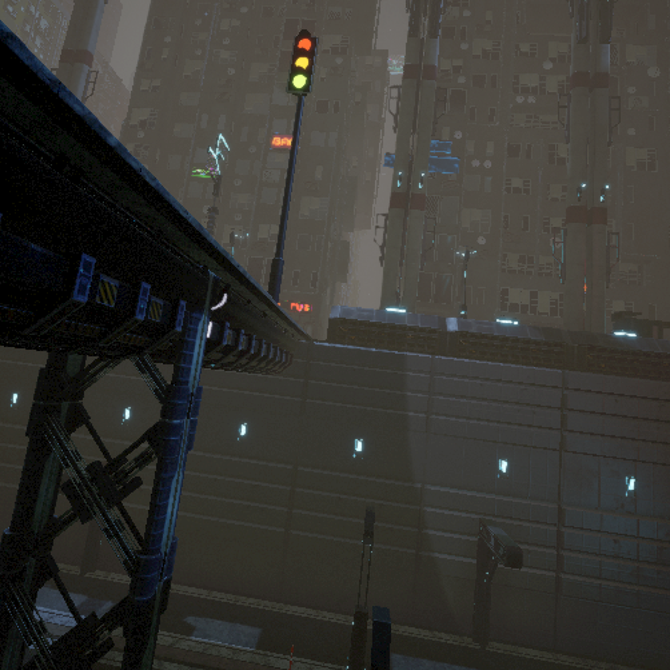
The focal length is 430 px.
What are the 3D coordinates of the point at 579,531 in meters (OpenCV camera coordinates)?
(10.72, 8.59, 19.80)

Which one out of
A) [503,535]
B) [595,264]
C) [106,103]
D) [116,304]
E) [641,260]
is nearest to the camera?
[116,304]

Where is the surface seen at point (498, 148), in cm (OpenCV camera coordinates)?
(1290, -1482, 3353)

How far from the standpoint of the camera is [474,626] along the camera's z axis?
63.3ft

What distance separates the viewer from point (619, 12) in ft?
115

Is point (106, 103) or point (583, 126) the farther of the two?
point (106, 103)

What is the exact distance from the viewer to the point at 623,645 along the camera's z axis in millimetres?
19381

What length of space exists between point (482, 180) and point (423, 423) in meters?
21.9

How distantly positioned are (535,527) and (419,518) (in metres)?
5.05

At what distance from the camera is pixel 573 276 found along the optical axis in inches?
996

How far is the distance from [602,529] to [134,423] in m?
22.2

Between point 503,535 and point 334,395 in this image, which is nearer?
point 503,535

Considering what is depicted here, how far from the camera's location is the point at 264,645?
16.9 metres

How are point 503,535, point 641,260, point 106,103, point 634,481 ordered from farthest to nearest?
1. point 106,103
2. point 641,260
3. point 634,481
4. point 503,535

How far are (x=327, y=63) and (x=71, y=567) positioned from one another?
129ft

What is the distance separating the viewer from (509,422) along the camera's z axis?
20.4 meters

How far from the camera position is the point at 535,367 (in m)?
20.7

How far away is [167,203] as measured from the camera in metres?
5.27

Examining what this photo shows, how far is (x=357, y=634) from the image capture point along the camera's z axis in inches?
600

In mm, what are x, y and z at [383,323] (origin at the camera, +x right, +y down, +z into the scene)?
(2432, -632, 21818)

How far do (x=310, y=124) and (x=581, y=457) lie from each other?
30.4m

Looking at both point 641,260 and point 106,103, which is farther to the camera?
point 106,103

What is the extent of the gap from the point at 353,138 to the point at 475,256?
737 inches
